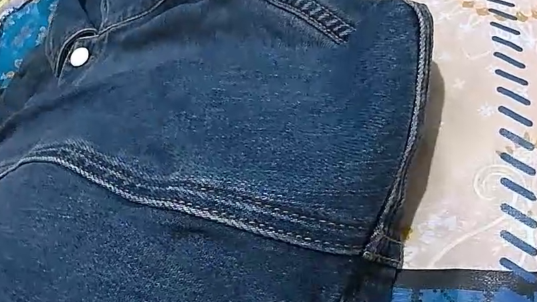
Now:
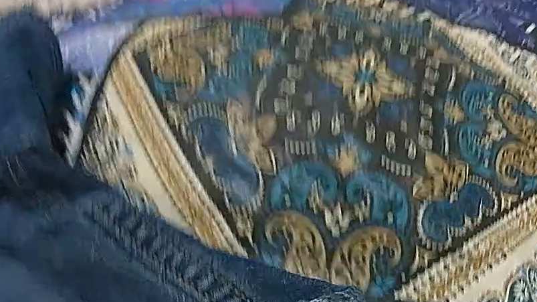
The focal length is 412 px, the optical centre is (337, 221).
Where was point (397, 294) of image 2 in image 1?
out of view
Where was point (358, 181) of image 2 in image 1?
out of view
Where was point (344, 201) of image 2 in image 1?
out of view
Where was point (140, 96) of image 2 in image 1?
out of view
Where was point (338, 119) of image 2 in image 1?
out of view
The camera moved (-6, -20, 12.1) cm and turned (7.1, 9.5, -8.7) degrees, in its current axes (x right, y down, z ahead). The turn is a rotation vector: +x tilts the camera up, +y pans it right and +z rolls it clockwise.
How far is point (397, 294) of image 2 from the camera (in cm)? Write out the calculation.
Same point in image 1: out of view, so can't triangulate
Depth by eye: about 14.1 cm
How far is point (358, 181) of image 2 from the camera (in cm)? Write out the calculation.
Same point in image 1: out of view, so can't triangulate
Depth by eye: about 15.0 cm
